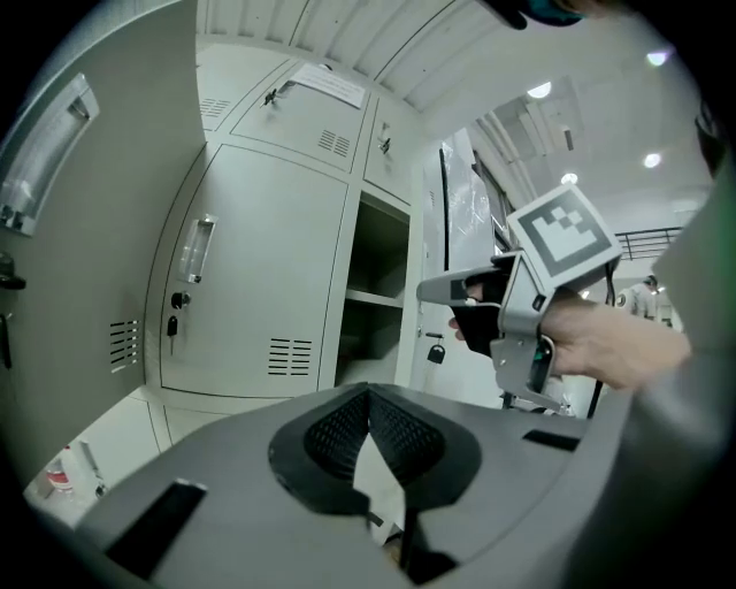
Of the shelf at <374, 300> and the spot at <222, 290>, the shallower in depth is the spot at <222, 290>.
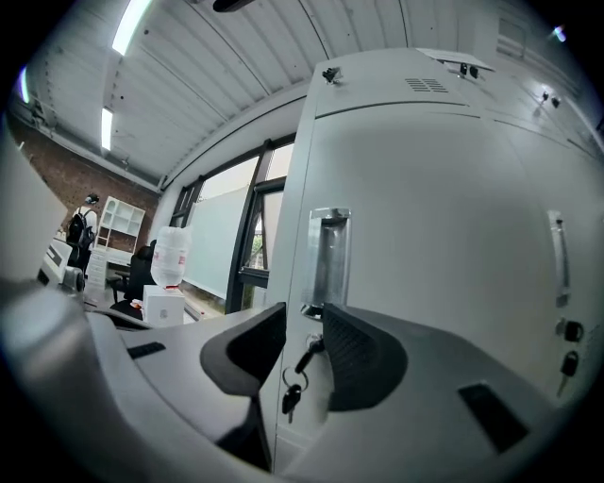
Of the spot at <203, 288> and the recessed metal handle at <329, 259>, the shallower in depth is the recessed metal handle at <329, 259>.
